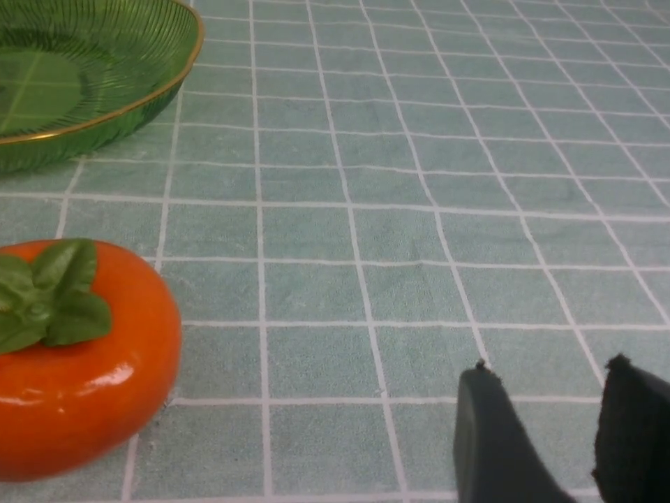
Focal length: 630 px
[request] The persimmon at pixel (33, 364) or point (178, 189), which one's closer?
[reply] The persimmon at pixel (33, 364)
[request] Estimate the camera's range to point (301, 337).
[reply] About 0.270 metres
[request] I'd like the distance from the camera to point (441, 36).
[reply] About 0.525 metres
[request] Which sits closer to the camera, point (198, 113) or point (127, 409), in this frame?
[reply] Point (127, 409)
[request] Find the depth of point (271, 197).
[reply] About 0.340 metres
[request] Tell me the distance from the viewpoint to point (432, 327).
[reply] About 0.285 metres
